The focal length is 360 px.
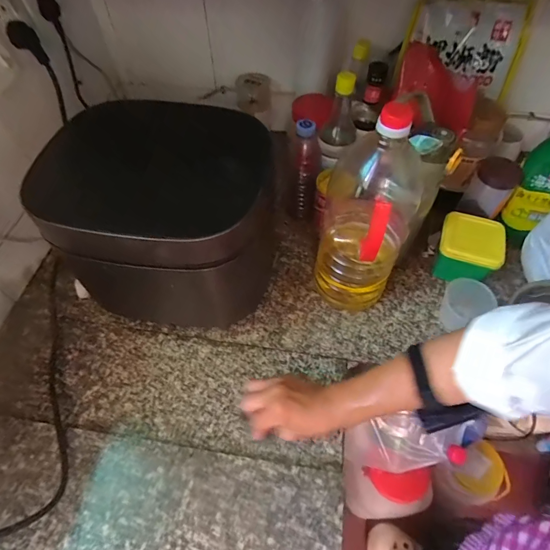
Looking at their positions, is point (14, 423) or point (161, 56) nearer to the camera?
point (14, 423)

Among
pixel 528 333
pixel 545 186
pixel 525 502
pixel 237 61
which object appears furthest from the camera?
pixel 525 502

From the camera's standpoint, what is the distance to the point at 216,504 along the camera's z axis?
44.6cm

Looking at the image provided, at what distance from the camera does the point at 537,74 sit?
647mm

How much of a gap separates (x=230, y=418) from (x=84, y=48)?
76.1cm

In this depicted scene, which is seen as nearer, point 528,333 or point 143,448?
point 528,333

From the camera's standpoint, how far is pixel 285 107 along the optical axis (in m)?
0.762

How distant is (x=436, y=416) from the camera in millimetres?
417

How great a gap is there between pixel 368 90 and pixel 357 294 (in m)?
0.326

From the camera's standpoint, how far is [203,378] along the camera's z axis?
545 mm

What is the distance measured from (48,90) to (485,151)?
2.357 feet

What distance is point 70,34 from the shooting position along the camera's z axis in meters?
0.705

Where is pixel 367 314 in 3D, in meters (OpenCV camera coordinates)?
(0.153, 0.066, 0.603)

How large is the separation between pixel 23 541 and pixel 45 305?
32.9cm

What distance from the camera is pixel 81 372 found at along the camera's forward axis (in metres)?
0.547

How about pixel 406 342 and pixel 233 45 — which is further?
pixel 233 45

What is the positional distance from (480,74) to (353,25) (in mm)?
245

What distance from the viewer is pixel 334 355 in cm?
56.4

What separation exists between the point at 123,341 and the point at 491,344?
502 millimetres

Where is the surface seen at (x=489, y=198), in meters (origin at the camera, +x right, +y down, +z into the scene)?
(0.381, -0.136, 0.649)

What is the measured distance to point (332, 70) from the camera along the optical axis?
73.6 cm

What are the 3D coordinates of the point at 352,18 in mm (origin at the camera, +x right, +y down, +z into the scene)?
(127, -420, 597)

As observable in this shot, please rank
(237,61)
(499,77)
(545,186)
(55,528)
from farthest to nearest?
(237,61)
(499,77)
(545,186)
(55,528)
